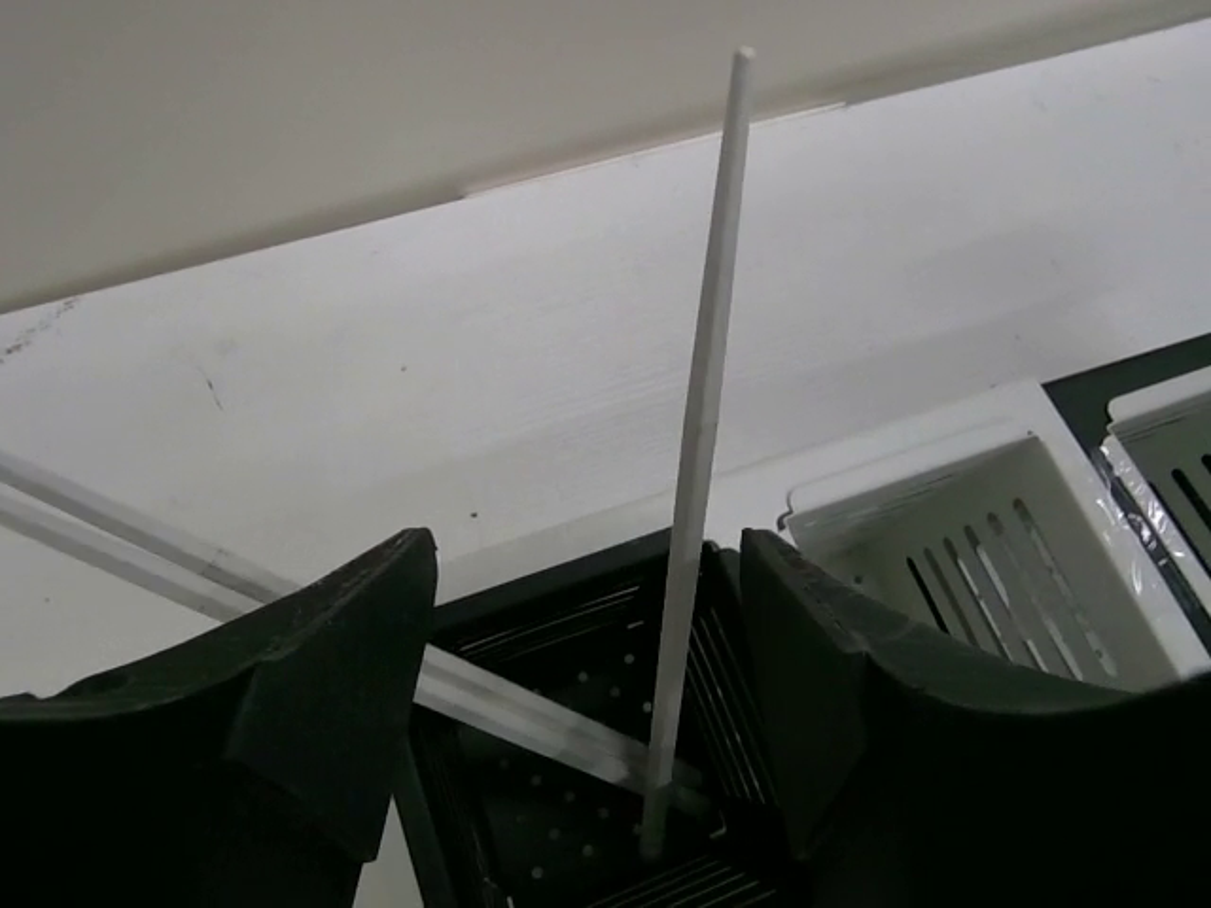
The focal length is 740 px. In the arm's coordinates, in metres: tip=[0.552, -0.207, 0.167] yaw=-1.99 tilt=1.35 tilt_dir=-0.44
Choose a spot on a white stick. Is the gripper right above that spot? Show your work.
White stick: pixel (663, 755)
Going straight down, the gripper lands at: (578, 567)
Offset right in the picture ≈ 0.023 m
Offset up in the picture ≈ -0.036 m
Picture right, in the arm's axes = (cos(yaw), sin(yaw)) = (cos(-1.99), sin(-1.99)) = (-0.407, -0.913)
Picture up, in the arm's axes = (-sin(yaw), cos(yaw)) = (0.913, -0.407)
Move = offset right × picture right + offset up × picture up = 0.023 × (-0.407, -0.913) + (-0.036) × (0.913, -0.407) = (-0.042, -0.006) m
Goal = tip + move = (0.552, -0.207) + (-0.042, -0.006) = (0.510, -0.213) m
Length of the move = √((-0.042)² + (-0.006)²) = 0.042 m
Lined up (within 0.02 m)? 0.042 ≥ 0.02, so no
